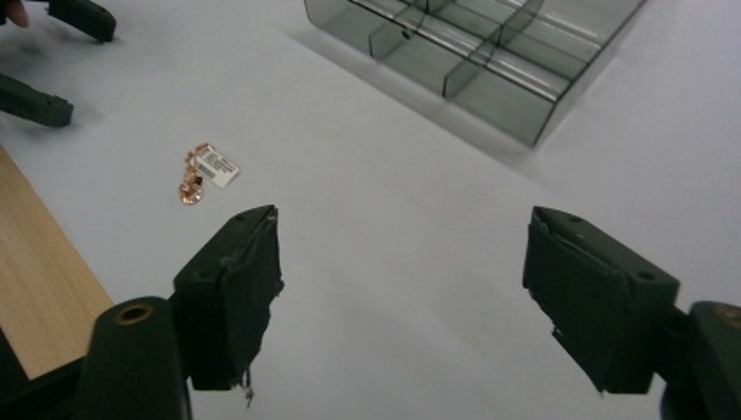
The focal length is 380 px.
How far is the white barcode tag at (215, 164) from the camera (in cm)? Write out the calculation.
Real span ≈ 1.7 cm
Opposite edges: (205, 177), (223, 155)
Apparent span = √((223 - 205)² + (177 - 155)²) = 28 px
Distance from the camera = focal length · real span / apparent span = 380 · 1.7 / 28 = 23.1 cm
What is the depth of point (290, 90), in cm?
25.8
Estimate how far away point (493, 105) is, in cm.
24.3
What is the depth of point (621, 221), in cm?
20.3
